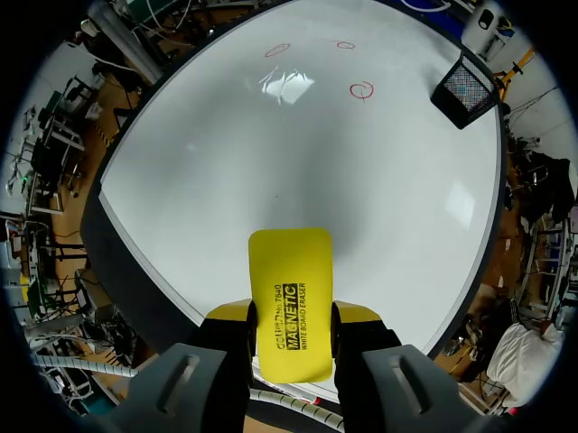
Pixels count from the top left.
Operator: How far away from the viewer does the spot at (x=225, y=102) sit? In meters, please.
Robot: 0.204 m
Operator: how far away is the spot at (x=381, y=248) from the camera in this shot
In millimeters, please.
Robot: 179 mm
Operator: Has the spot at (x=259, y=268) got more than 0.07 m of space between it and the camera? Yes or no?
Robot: yes
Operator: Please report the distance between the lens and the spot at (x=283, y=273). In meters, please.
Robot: 0.099 m
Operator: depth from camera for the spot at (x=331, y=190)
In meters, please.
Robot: 0.187 m
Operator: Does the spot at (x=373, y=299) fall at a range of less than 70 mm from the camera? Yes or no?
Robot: no
